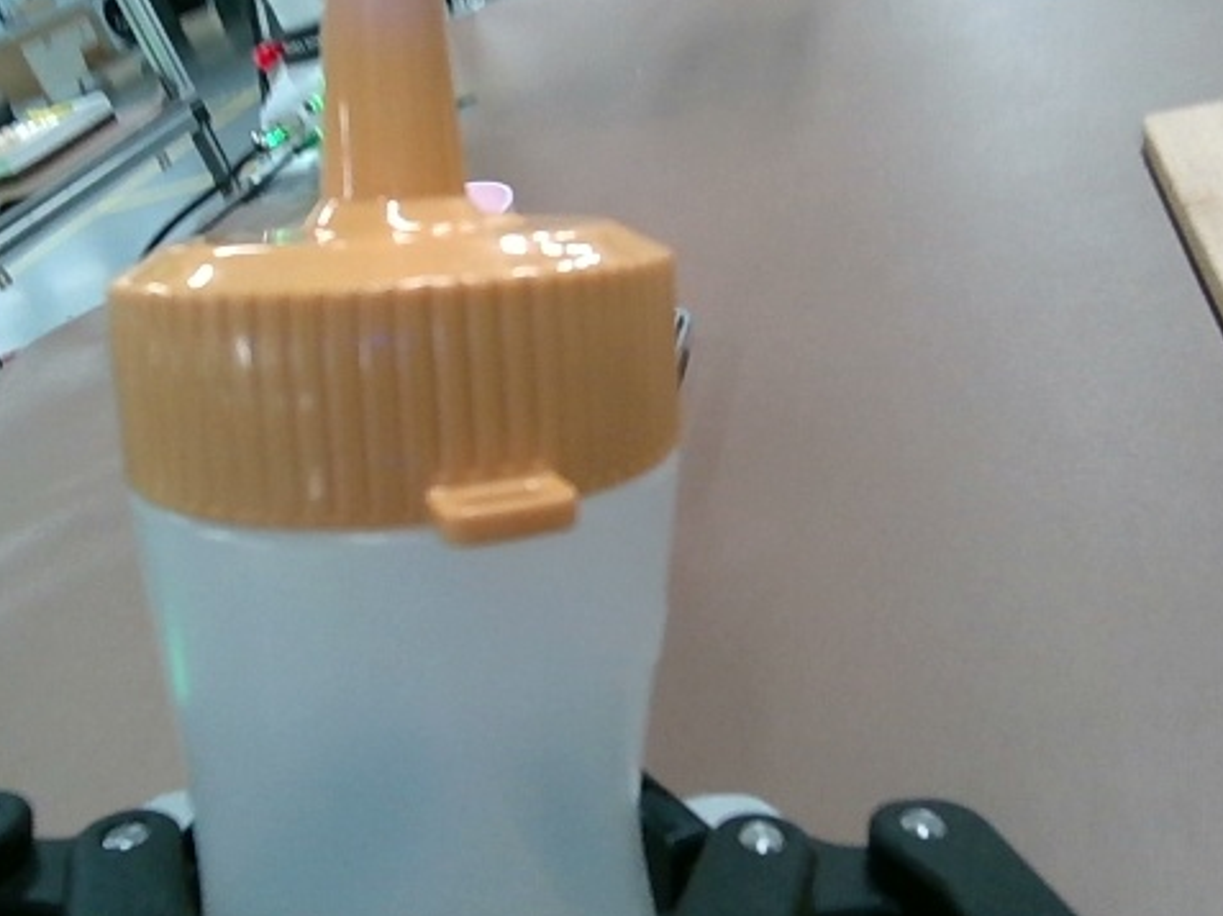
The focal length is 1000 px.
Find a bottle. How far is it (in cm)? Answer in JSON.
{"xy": [406, 606], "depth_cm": 7.8}
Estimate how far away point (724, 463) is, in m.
0.45
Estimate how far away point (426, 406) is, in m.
0.07
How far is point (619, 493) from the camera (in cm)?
8.4
